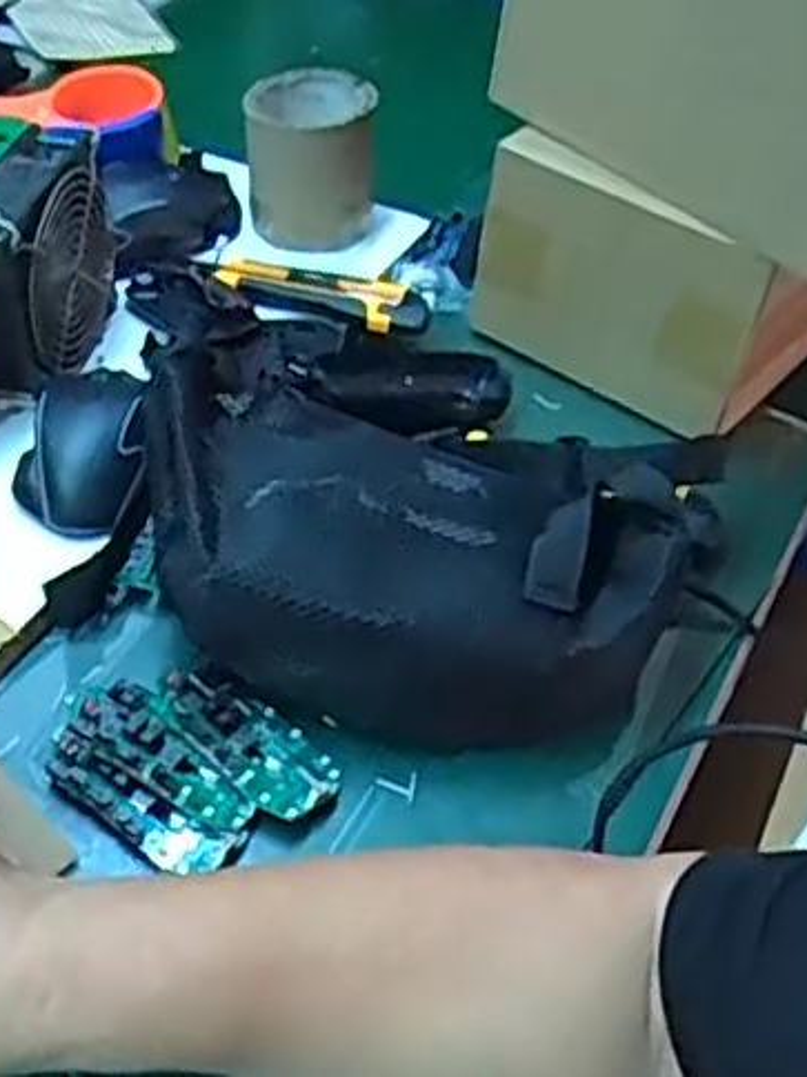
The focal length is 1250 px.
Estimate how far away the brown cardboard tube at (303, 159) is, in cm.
83.0
